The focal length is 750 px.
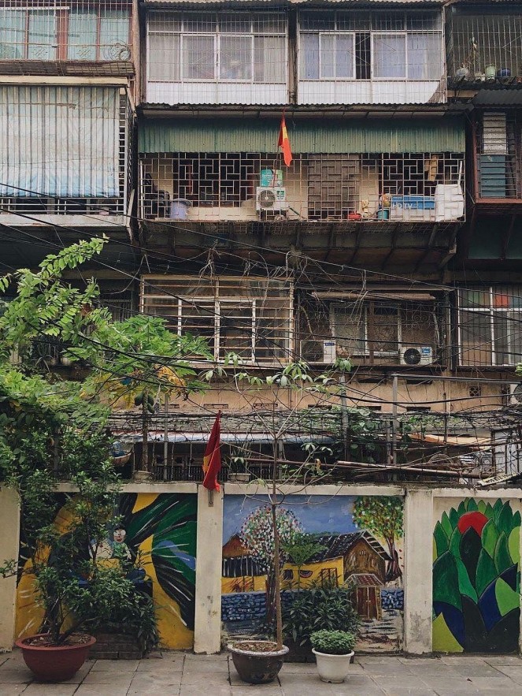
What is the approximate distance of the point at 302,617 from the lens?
10.9 meters

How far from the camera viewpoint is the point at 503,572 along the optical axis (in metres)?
11.7

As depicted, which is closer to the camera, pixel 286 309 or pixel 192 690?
pixel 192 690

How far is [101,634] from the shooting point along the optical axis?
10875 millimetres

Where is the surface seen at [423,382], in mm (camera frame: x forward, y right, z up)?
(17766, 3831, -818)

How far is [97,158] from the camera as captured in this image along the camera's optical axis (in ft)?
52.7

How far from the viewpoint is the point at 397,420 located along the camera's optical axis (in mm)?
12180

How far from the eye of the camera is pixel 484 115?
1758cm

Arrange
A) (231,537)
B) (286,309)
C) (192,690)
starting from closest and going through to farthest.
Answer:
(192,690), (231,537), (286,309)

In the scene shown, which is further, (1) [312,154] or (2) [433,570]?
(1) [312,154]

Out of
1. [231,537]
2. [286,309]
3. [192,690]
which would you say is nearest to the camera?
[192,690]

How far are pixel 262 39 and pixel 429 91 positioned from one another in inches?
163

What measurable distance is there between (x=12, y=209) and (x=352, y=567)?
1027cm

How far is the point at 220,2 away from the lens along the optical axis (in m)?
17.5

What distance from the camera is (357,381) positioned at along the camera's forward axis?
695 inches

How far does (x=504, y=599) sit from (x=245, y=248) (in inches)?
366

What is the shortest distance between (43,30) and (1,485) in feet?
36.3

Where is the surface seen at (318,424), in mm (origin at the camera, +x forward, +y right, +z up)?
(12867, 983, -1307)

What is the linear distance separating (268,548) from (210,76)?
11344 millimetres

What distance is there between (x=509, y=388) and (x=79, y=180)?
10598 mm

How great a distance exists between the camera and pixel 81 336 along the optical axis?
34.6ft

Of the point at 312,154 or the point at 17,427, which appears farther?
the point at 312,154

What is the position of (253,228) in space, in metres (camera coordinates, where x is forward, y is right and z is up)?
(16.88, -0.16, 2.67)
